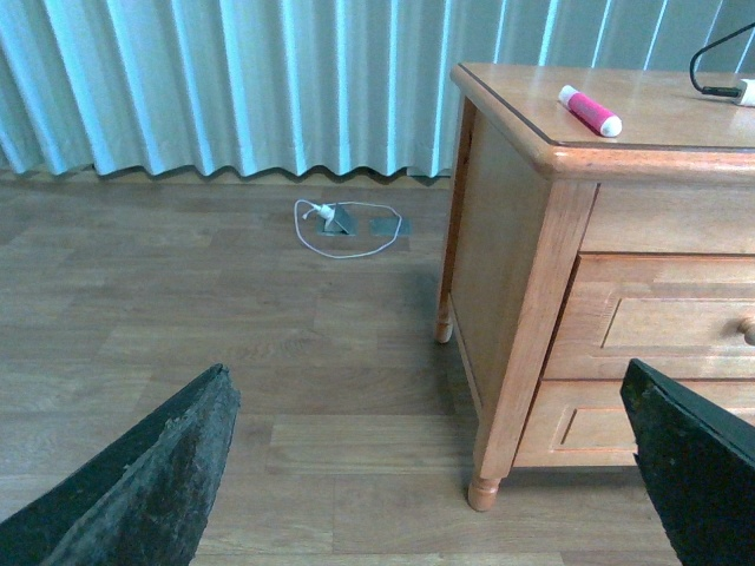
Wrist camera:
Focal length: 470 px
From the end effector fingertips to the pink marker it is 34.8 cm.
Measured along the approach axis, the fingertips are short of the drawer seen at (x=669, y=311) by 28.9 cm.
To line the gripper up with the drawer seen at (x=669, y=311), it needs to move 26.5 cm right.
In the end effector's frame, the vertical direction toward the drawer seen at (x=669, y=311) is down.
